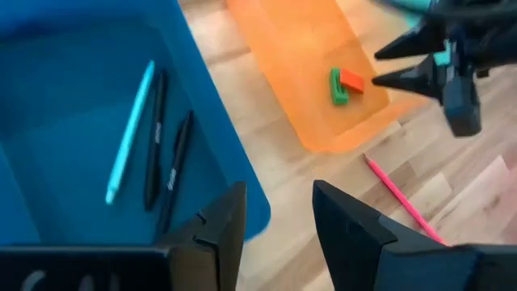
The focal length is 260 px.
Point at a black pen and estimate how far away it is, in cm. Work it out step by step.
Location: (153, 180)
Endpoints: (150, 210), (163, 70)
Apparent size = sqrt((163 - 150)^2 + (210 - 70)^2) = 141 px
Physical size: about 14.5 cm
Distance = focal length * physical size / apparent size = 260 * 14.5 / 141 = 26.7 cm
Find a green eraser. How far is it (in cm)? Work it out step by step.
Location: (338, 90)
Endpoints: (334, 68), (341, 104)
Apparent size = sqrt((341 - 334)^2 + (104 - 68)^2) = 37 px
Physical size: about 5.0 cm
Distance = focal length * physical size / apparent size = 260 * 5.0 / 37 = 35.1 cm
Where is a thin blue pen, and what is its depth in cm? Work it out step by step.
Location: (121, 161)
Endpoints: (107, 204), (151, 61)
Apparent size = sqrt((151 - 107)^2 + (204 - 61)^2) = 150 px
Physical size: about 14.9 cm
Distance = focal length * physical size / apparent size = 260 * 14.9 / 150 = 25.8 cm
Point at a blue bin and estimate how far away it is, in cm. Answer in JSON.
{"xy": [79, 45], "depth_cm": 25.7}
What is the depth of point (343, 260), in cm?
7.8
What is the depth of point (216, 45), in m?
0.309
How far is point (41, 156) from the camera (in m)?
0.230
